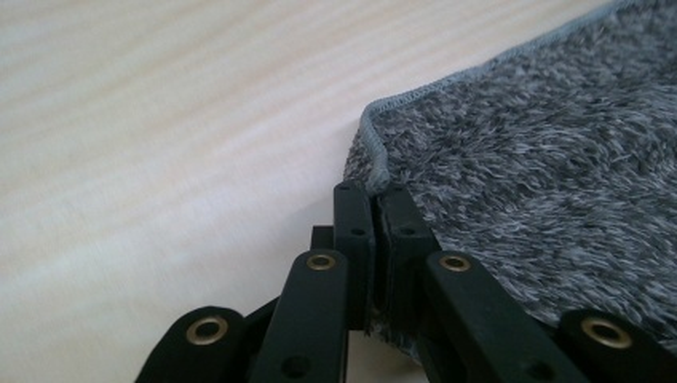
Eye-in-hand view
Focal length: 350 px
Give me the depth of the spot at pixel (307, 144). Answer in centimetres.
Approximately 13.6 centimetres.

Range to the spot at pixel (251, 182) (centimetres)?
About 12.9 centimetres from the camera.

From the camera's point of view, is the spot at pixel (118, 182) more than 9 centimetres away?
yes

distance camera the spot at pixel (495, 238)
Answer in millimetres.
Somewhere near 103 millimetres.

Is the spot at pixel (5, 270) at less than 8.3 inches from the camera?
yes

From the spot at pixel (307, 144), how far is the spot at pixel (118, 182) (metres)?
My estimate is 0.072 metres.

